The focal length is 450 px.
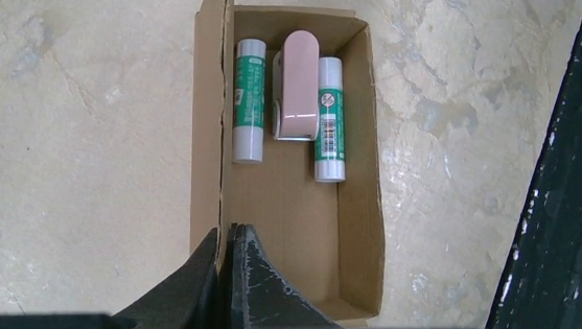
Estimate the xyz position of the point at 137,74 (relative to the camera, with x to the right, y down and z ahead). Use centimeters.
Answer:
(-10.5, -6.1, 29.8)

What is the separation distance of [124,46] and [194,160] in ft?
0.335

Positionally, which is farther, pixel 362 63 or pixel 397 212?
pixel 397 212

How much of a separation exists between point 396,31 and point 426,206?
0.129 metres

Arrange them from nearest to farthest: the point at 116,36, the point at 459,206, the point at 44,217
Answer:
the point at 44,217 < the point at 116,36 < the point at 459,206

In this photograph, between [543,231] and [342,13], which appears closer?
[342,13]

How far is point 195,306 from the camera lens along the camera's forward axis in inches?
3.29

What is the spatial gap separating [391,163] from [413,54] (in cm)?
8.3

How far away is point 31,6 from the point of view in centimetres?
29.3

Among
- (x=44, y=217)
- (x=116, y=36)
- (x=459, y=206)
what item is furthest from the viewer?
(x=459, y=206)

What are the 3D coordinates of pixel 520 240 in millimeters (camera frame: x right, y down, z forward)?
(158, 53, 323)

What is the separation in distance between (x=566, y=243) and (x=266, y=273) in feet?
0.968

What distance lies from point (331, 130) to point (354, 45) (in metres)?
0.056

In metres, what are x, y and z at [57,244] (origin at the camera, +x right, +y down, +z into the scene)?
(-0.147, 0.051, 0.273)

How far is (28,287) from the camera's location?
0.266 m

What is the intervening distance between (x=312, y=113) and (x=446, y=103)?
11.6 cm

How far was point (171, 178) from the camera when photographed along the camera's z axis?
0.291m

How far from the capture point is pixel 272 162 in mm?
294

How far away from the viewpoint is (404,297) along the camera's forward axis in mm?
305

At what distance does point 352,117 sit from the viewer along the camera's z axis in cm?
28.8

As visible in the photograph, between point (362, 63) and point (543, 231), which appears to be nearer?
point (362, 63)

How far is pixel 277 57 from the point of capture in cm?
28.6

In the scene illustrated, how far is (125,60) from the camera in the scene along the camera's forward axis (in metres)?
0.298
